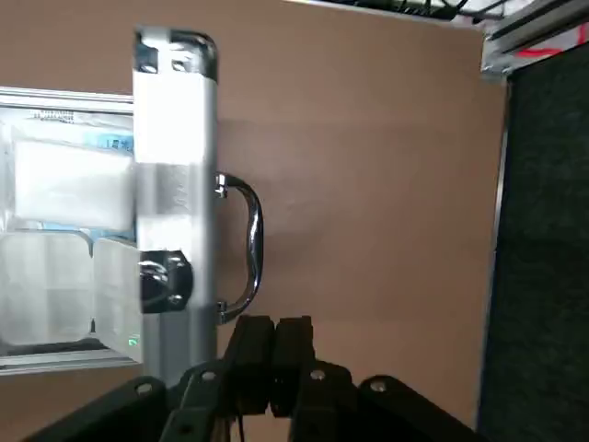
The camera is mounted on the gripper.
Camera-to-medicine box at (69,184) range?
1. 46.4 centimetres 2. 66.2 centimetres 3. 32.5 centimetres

3

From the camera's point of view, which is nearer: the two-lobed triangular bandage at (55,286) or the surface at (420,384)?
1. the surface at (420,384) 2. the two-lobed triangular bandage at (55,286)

2

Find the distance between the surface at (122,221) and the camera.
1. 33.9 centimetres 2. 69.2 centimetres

1

